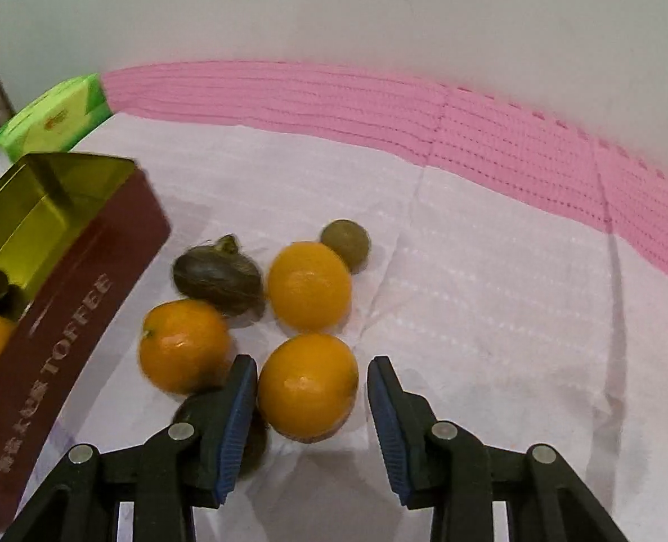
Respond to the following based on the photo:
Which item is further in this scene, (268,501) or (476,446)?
(268,501)

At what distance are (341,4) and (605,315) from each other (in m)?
0.346

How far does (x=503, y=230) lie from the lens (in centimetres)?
19.0

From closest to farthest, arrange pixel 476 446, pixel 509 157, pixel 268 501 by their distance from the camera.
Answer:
pixel 476 446, pixel 268 501, pixel 509 157

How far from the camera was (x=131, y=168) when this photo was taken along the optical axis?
0.539ft

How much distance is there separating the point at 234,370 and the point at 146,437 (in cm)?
7.1

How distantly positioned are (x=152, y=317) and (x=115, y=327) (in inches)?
2.23

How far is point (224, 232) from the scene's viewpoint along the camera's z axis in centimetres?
19.5

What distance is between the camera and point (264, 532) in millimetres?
105

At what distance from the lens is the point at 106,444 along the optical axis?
0.397 ft

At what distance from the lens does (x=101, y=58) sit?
425mm

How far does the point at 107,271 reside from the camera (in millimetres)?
153

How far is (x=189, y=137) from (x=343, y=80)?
157 millimetres

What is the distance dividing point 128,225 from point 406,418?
6.42 inches

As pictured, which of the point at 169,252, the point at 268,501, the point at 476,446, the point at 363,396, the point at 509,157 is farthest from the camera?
the point at 509,157

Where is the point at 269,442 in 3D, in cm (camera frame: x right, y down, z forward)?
(-2.6, 7.0, 12.8)

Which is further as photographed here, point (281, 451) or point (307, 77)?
point (307, 77)

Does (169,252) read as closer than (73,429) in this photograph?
No

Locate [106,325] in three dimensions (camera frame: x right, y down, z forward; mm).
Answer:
(-123, 30, 157)

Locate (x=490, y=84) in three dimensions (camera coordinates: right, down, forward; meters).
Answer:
(0.155, -0.182, 0.279)

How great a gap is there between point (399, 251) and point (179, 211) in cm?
14.1

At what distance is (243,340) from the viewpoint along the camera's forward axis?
0.508 feet

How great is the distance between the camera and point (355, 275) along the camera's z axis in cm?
17.5
